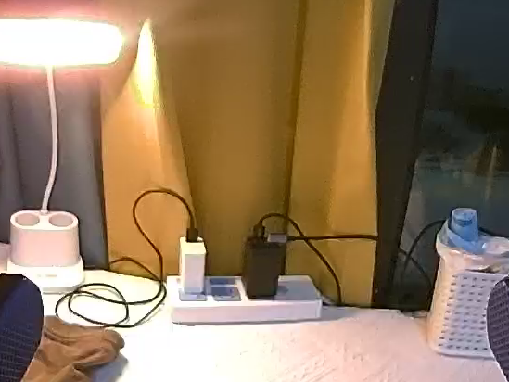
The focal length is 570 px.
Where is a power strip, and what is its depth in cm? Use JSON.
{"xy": [222, 299], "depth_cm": 65.1}
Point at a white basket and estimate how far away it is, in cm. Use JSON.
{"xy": [458, 308], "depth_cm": 57.9}
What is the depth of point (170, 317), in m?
0.633
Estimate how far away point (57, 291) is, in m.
0.652
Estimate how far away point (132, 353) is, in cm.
56.8
